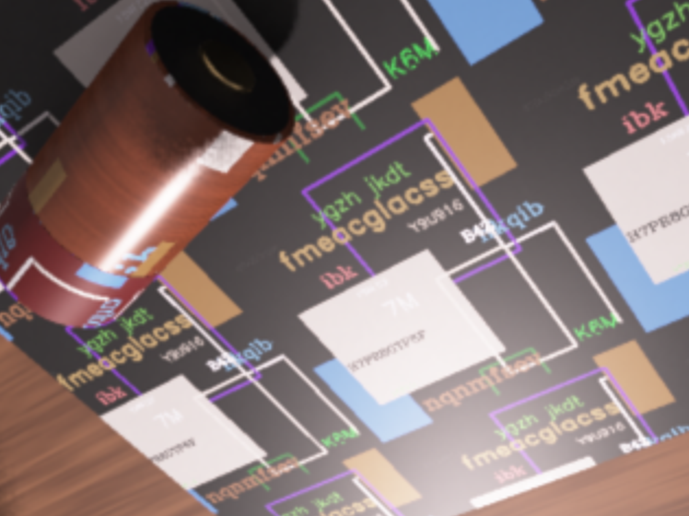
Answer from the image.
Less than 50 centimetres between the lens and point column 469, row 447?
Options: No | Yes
Yes
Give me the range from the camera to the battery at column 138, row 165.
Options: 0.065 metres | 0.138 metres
0.138 metres
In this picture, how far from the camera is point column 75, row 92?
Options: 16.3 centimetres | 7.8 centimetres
16.3 centimetres
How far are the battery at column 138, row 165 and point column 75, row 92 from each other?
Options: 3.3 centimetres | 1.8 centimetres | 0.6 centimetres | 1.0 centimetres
3.3 centimetres
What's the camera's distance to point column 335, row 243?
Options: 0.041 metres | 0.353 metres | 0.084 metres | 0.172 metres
0.172 metres
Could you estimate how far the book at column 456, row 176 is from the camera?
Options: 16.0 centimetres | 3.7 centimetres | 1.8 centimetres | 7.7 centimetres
16.0 centimetres
